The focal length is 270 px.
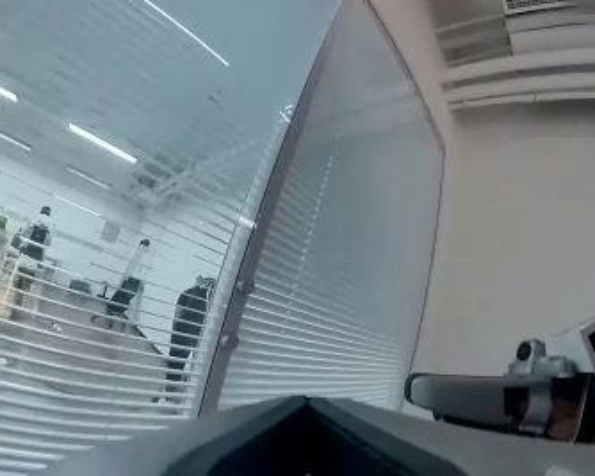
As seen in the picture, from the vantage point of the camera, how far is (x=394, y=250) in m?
0.987

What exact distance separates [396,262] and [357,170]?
410 millimetres

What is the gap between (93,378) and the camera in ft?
1.007

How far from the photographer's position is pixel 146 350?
0.373 metres

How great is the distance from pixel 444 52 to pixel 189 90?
225.4 cm

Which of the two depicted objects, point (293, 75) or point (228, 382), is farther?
point (293, 75)

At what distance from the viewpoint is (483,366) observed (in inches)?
40.38

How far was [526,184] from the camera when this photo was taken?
131.1 centimetres

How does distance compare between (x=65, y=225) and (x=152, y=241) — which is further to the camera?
(x=152, y=241)

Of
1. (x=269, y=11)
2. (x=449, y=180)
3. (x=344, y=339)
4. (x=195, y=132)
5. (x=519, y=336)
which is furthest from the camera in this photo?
(x=449, y=180)

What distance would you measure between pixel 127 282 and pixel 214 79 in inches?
15.52

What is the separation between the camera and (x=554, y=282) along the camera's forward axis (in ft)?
3.326

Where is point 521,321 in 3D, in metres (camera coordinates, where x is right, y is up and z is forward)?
(1.079, -0.386, 1.027)

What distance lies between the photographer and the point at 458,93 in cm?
160.8

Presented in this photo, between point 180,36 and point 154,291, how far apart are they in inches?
17.64

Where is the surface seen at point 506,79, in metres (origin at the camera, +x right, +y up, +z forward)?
(1.415, 1.122, 1.431)

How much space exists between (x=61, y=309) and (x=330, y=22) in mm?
989

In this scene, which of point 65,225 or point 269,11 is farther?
point 269,11

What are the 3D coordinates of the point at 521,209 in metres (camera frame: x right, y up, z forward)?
(1.270, 0.186, 1.268)

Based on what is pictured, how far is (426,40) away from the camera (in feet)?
4.885

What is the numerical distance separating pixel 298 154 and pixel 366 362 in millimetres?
702

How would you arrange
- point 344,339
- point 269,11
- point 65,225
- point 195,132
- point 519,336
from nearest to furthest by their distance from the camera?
1. point 65,225
2. point 195,132
3. point 269,11
4. point 344,339
5. point 519,336

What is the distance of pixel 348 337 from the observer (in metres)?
0.770
